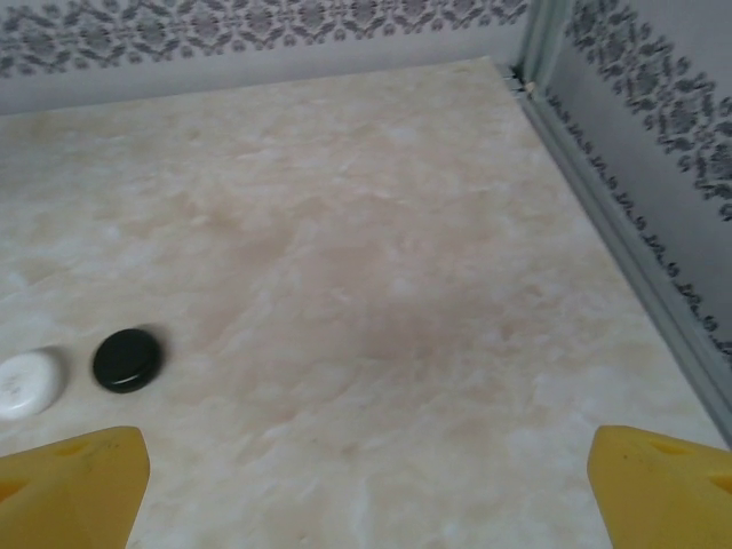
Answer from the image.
Input: How deep is the black puck relative to the fingertips, in the gripper's pointing direction in cm?
Output: approximately 19.6 centimeters
Input: How deep is the lid at pixel (x=31, y=378) relative to the fingertips, in the gripper's pointing direction in cm?
Output: approximately 18.5 centimeters
Input: Am I to the right of the lid at pixel (x=31, y=378), meaning I should slide left?
Output: yes
Input: Is the tool tip left of the black puck?
Output: no
